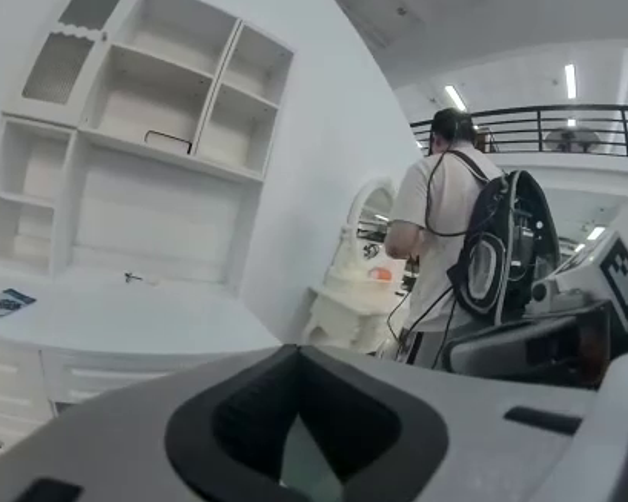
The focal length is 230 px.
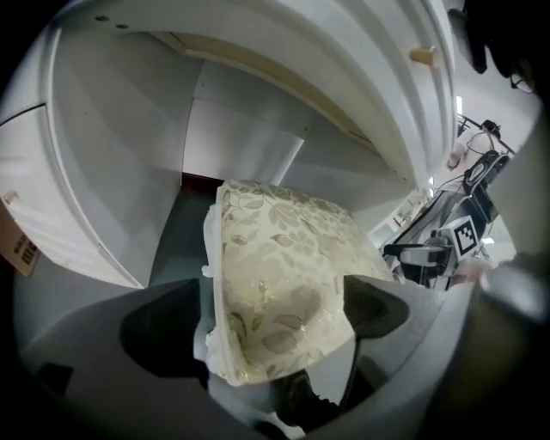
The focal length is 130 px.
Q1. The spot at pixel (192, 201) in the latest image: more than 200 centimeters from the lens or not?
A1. No.

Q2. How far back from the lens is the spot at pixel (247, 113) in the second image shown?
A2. 48.5 centimeters.

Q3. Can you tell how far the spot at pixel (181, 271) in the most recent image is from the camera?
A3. 41.3 centimeters.

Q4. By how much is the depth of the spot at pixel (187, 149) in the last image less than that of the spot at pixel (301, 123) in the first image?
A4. 61.9 centimeters.

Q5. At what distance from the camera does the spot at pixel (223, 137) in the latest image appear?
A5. 55.0 centimeters.

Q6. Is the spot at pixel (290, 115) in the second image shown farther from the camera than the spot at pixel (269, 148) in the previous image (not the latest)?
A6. No.

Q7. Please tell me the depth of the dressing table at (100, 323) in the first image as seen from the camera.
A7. 43.4 centimeters.

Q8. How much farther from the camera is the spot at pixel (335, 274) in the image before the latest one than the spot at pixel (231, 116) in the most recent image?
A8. 97.6 centimeters.

